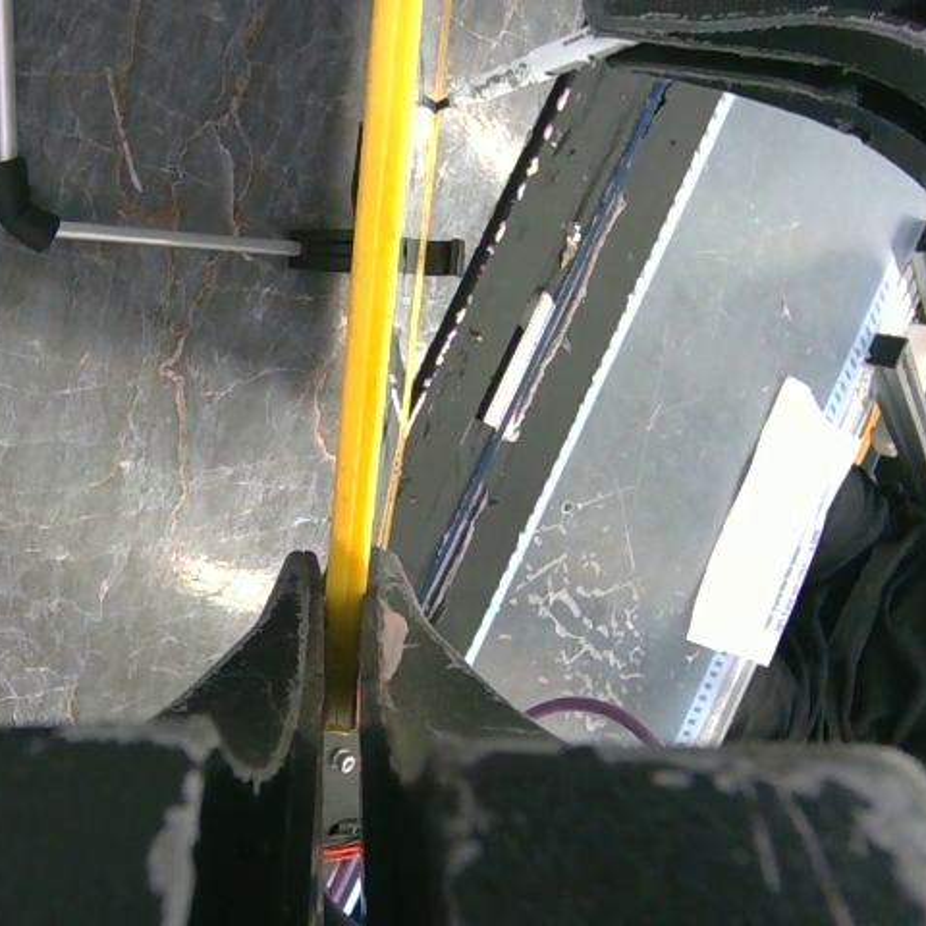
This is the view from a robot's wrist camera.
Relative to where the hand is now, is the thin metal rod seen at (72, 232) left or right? Left.
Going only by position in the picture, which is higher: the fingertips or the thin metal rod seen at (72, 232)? The thin metal rod seen at (72, 232).
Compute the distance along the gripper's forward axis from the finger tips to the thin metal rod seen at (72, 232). 0.125 m.
